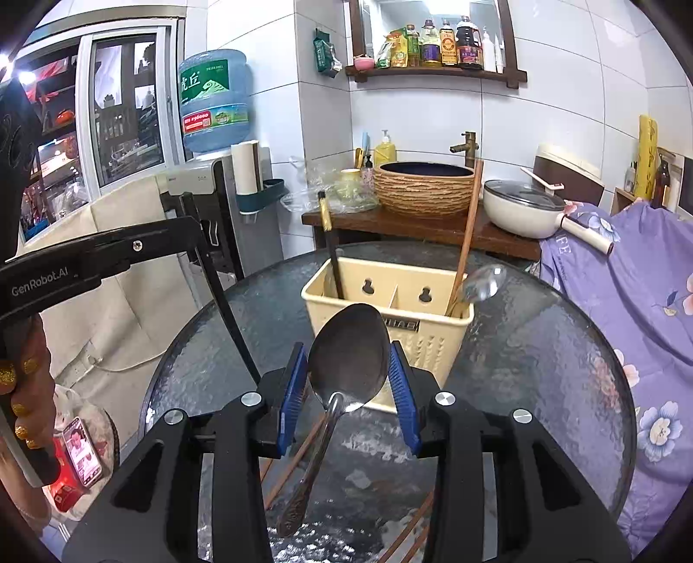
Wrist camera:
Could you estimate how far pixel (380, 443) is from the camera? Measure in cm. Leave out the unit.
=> 24.9
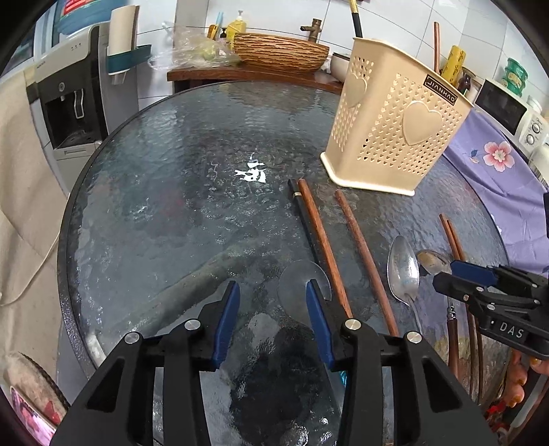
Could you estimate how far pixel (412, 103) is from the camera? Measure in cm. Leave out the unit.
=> 13.2
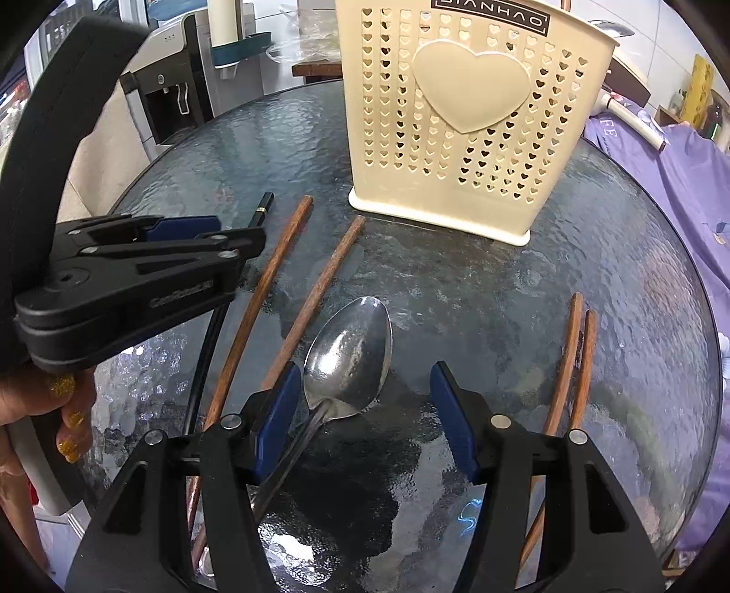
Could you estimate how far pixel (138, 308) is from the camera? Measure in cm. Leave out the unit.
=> 6.1
